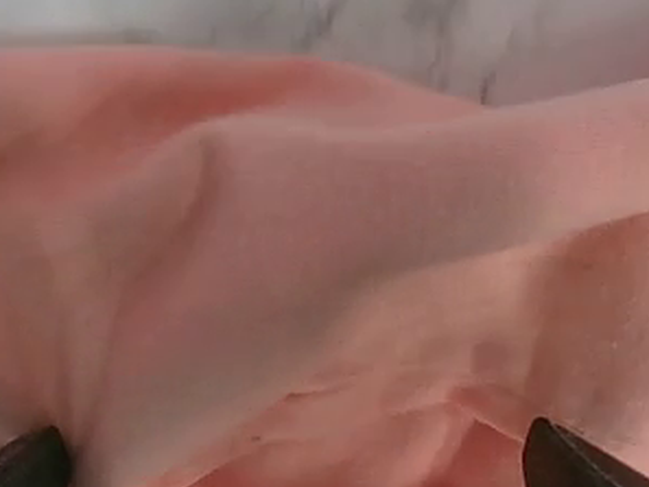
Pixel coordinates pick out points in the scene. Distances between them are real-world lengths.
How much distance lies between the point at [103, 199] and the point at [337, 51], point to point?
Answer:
About 4.5 cm apart.
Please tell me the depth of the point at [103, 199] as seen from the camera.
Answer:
The camera is 12.7 cm from the point at [103, 199].
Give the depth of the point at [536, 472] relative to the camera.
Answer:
I'd estimate 14.1 cm.
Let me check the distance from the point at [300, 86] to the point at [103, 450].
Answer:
Straight line: 6.5 cm.
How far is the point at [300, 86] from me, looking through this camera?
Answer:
Close to 13.7 cm.
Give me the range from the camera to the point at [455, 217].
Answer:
It's 12.9 cm away.
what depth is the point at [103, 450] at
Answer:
I'd say 13.2 cm.
